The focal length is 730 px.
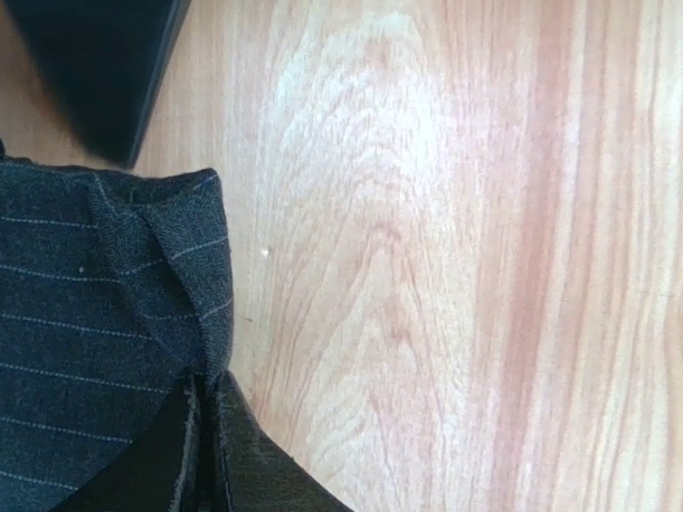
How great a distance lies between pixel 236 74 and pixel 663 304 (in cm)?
13.3

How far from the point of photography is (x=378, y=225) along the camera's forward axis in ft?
0.67

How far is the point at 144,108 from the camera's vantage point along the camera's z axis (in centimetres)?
17.7

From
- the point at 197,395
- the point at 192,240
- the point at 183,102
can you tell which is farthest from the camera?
the point at 183,102

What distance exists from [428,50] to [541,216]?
0.179 ft

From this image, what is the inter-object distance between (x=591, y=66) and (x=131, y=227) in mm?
131

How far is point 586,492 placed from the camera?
0.707ft

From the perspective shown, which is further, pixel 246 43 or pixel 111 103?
pixel 246 43

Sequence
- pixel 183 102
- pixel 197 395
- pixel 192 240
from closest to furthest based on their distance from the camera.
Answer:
pixel 197 395, pixel 192 240, pixel 183 102

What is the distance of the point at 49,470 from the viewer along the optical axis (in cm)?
17.5

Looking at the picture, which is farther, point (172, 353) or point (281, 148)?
point (281, 148)

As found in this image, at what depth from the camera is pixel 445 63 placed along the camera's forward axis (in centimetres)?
20.6

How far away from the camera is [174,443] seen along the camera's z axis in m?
0.10

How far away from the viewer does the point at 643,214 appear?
0.21 metres

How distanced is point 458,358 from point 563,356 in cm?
2.9

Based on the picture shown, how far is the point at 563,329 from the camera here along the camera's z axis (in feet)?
0.70

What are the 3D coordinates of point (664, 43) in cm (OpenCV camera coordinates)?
(8.4, -5.6, 21.4)

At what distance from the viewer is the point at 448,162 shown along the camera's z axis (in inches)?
8.16

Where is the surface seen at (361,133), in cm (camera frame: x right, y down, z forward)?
(0.4, -3.3, 20.4)

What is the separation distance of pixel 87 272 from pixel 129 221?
0.02 meters

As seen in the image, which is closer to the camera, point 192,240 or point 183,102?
point 192,240

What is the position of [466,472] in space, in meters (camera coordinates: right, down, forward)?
(0.034, 0.061, 0.211)
